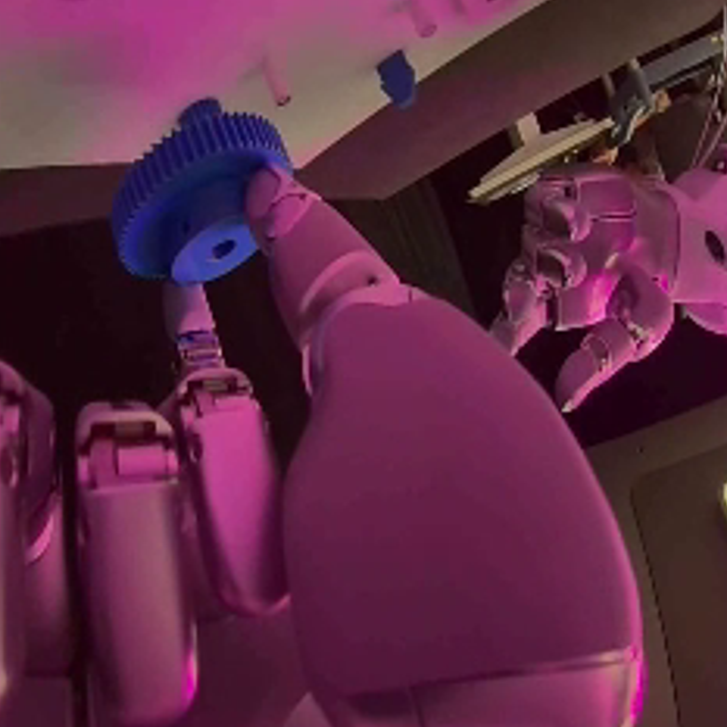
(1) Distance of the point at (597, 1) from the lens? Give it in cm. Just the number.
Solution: 26.3
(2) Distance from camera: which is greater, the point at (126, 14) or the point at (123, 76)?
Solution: point at (123, 76)
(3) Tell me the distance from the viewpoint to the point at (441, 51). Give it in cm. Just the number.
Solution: 25.1
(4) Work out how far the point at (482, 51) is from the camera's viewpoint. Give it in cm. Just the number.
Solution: 28.2
